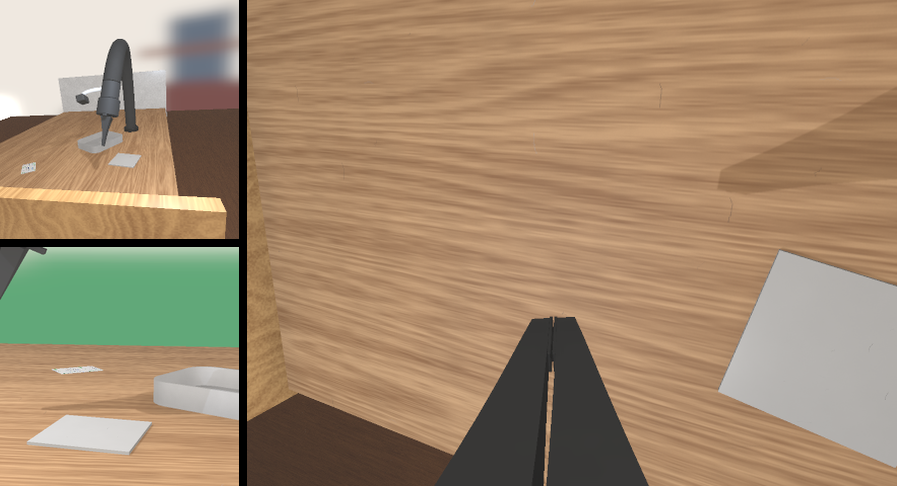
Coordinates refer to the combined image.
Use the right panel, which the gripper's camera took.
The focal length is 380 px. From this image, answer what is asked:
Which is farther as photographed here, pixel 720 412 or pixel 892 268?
pixel 720 412

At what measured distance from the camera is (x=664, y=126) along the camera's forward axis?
0.245 meters

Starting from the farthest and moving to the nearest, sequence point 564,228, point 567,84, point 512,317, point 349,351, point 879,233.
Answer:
point 349,351
point 512,317
point 564,228
point 567,84
point 879,233

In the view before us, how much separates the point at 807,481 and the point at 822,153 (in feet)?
0.719

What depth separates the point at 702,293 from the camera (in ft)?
0.850

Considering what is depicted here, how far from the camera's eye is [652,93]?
24.4 cm

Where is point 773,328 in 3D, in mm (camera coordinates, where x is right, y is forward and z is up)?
(129, 244, -55)

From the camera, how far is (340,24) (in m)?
0.324

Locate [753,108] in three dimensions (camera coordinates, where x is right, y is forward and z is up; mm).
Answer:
(107, 225, 80)

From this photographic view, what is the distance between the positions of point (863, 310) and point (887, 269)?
0.089 ft

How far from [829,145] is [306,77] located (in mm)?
424

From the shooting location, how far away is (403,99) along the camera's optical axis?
316 mm

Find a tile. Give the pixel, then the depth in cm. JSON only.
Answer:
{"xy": [822, 354], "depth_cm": 23.6}

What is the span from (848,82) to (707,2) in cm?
9.0

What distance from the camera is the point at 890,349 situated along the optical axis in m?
0.222

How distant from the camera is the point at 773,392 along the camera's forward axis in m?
0.252

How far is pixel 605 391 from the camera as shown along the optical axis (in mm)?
116

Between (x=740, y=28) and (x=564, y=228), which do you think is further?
(x=564, y=228)
